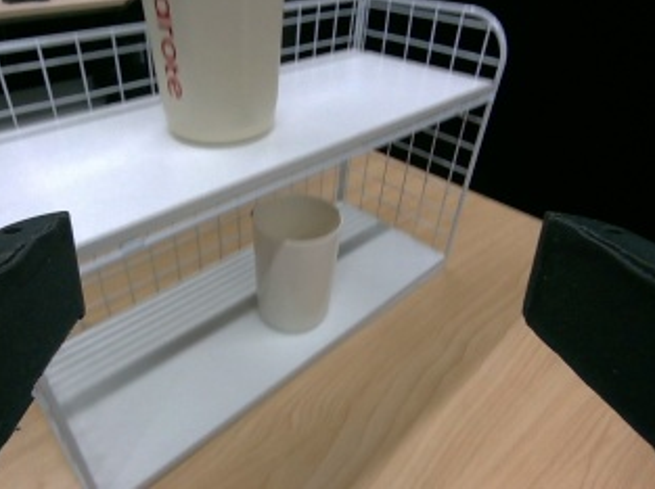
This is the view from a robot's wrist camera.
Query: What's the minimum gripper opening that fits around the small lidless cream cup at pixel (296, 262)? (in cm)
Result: Around 6.3 cm across.
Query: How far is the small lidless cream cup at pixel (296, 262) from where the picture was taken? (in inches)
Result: About 13.6 in.
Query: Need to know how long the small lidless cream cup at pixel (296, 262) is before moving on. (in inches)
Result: Roughly 4.6 in at its longest.
